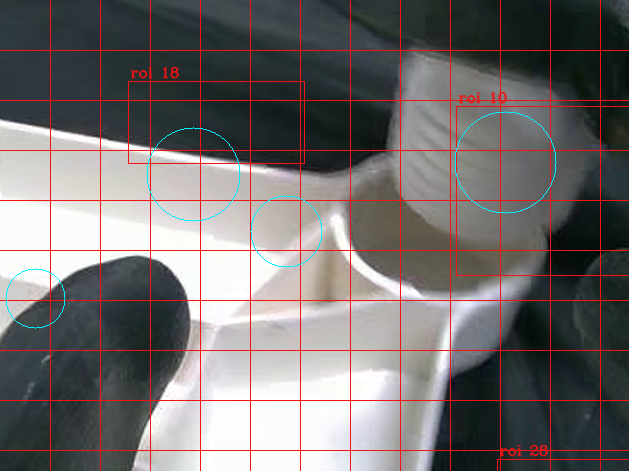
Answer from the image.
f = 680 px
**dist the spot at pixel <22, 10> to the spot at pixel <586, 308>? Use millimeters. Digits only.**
297

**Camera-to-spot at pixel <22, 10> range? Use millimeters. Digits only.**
309

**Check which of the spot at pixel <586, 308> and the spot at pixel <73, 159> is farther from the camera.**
spot at pixel <73, 159>

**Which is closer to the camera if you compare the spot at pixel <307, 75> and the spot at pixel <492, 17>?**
spot at pixel <492, 17>

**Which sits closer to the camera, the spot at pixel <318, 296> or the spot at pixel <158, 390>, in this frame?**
spot at pixel <158, 390>

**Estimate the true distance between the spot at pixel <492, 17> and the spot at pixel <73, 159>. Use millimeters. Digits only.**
142

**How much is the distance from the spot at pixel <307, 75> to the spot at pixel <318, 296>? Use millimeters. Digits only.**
138

